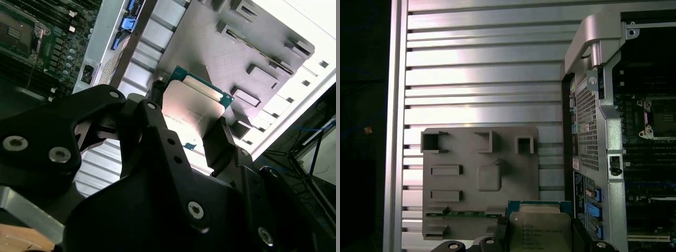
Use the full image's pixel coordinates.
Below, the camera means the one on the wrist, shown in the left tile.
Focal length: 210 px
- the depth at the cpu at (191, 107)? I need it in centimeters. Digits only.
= 15.6
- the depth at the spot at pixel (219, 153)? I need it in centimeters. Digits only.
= 13.9
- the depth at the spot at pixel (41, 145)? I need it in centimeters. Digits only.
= 6.6
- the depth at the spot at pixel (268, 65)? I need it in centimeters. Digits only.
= 35.9
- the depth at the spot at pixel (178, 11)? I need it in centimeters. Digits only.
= 31.7
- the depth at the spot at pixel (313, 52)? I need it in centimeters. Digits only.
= 32.4
